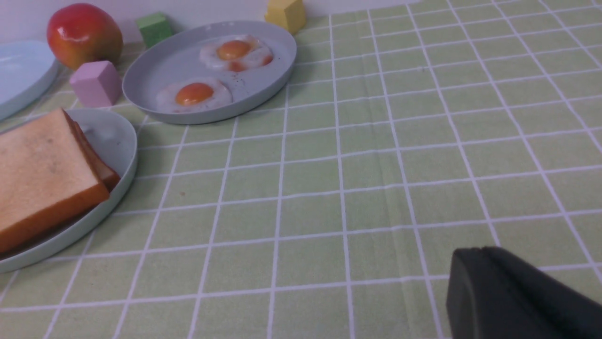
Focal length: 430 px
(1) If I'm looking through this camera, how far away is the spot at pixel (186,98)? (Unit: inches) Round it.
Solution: Approx. 17 in.
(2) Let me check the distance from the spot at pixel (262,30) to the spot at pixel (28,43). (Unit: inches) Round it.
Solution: Approx. 13 in.
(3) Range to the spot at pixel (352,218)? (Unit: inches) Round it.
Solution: Approx. 12 in.
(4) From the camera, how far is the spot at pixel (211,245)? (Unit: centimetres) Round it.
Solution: Approx. 30 cm.
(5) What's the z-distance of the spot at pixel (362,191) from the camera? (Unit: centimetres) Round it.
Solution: Approx. 32 cm.
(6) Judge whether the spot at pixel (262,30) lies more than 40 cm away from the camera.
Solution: Yes.
